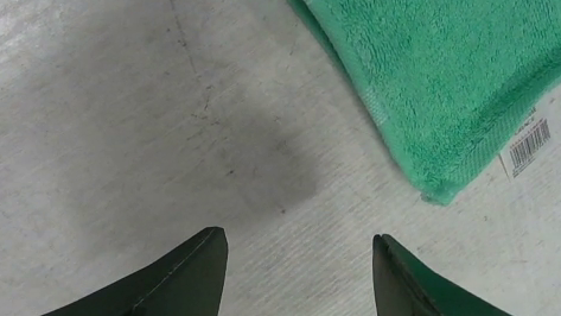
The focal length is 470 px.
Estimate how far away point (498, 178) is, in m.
0.212
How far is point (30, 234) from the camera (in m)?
0.143
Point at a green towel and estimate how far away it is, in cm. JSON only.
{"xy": [453, 7], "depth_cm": 16.2}
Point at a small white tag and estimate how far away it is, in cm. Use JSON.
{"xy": [530, 140], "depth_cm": 21.0}
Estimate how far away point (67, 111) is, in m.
0.133
